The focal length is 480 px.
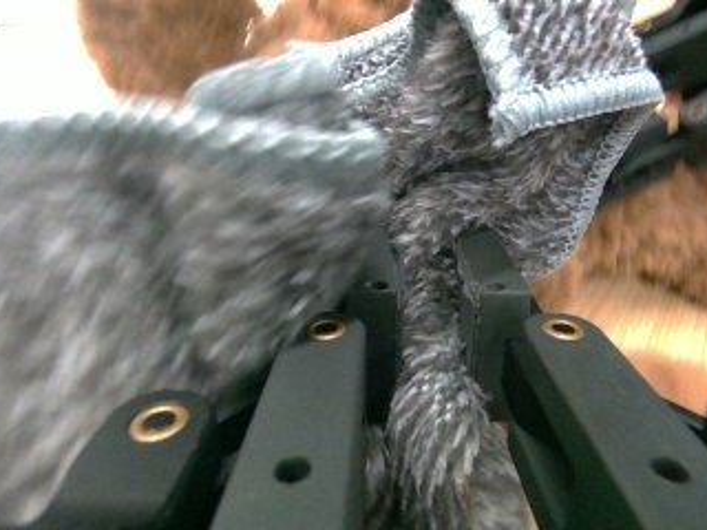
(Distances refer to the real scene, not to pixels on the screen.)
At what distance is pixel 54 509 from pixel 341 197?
0.169ft

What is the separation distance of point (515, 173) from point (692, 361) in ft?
0.384

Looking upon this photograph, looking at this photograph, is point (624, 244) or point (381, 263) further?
point (624, 244)

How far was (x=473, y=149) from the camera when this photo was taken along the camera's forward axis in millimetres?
102

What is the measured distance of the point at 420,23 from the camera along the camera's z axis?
0.354ft

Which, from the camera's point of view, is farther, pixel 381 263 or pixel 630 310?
pixel 630 310

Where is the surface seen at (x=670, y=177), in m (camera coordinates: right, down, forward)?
(0.115, -0.032, 0.166)

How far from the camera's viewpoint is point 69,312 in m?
0.086

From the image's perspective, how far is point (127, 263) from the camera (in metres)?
0.087

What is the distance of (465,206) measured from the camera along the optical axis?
0.333 ft

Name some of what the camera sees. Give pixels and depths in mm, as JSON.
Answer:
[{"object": "grey cloth", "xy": [449, 166], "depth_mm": 104}]

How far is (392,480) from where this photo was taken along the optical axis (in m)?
0.079

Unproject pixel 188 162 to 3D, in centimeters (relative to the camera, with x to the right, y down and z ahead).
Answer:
(-2.4, -1.5, 7.1)

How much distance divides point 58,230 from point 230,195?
3.5 cm

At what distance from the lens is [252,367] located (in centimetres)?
7.6

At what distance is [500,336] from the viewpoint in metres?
0.080

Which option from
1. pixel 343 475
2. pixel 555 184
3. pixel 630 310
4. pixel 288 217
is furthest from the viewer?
pixel 630 310

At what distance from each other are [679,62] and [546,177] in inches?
4.23
